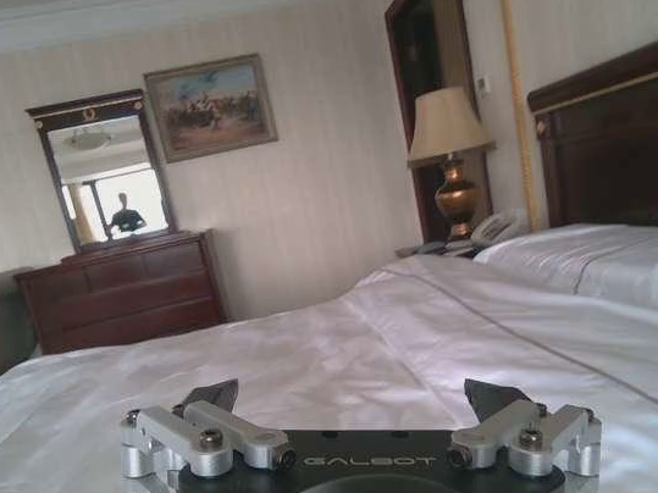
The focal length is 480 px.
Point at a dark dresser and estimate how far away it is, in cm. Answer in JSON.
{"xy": [149, 288], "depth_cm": 302.1}
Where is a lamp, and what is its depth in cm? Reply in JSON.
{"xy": [448, 128], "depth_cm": 222.6}
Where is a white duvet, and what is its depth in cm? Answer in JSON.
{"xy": [377, 358], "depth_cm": 103.8}
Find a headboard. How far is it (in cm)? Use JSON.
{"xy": [632, 128], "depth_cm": 146.4}
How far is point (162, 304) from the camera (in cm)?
304.8
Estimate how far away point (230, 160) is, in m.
3.45
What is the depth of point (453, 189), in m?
2.36
